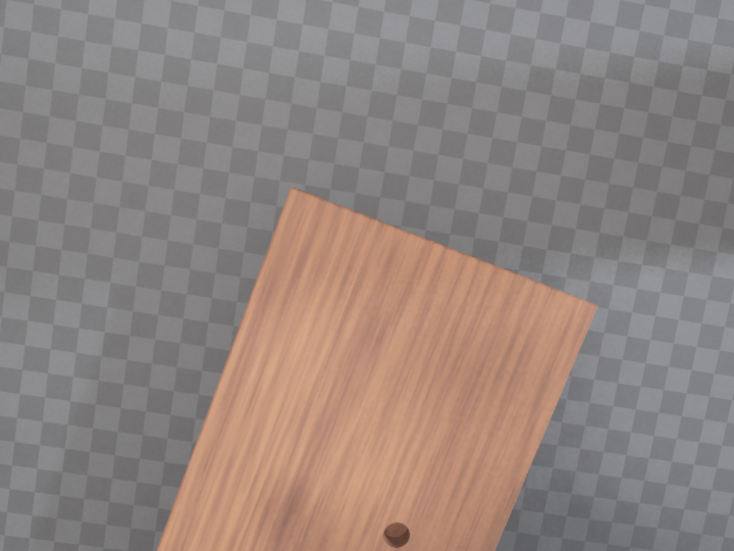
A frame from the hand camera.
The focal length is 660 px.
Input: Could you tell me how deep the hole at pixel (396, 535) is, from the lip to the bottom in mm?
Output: around 6 millimetres
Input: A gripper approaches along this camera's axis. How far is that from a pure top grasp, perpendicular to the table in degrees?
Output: around 7°
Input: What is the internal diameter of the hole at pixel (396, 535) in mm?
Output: around 8 millimetres
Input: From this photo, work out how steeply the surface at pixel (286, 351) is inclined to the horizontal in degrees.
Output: around 0°
